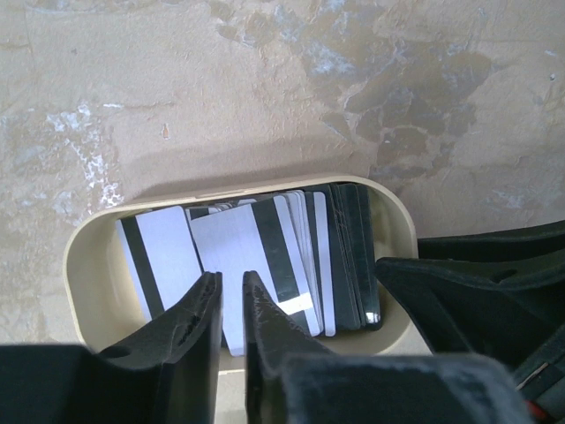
Q: How far is it from the fingertips to the card at x=164, y=265 (cm)?
A: 8.7 cm
